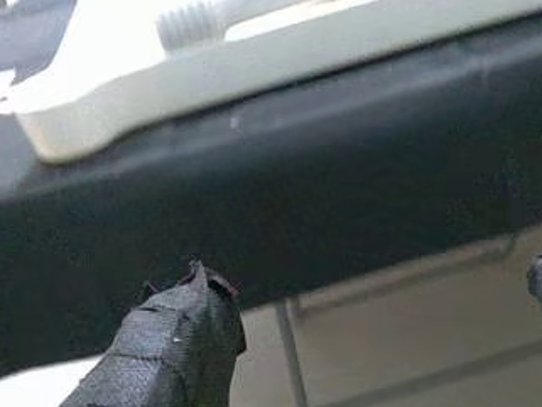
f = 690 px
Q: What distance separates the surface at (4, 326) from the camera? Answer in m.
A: Roughly 0.418 m.
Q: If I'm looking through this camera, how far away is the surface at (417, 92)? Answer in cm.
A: 37.7 cm.
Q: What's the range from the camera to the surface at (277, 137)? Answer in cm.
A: That's 38.3 cm.
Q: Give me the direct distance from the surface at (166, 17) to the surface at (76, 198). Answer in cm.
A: Roughly 11.3 cm in a straight line.
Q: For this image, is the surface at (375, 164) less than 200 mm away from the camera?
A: No
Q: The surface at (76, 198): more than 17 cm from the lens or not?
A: Yes
